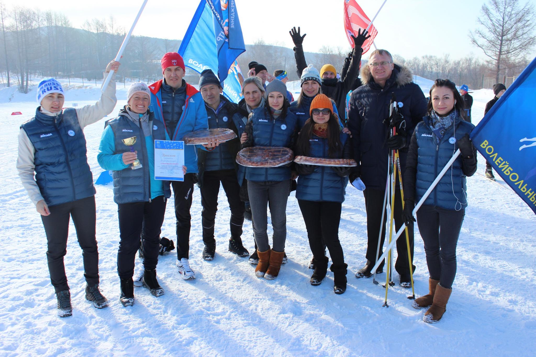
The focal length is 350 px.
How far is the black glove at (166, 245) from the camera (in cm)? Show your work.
Edge pixels: (163, 237), (163, 254)
Real span ≈ 22.4 cm
Span in pixels = 254 - 237 = 17 px
Depth = focal length × real span / span in pixels = 350 × 22.4 / 17 = 461.2 cm
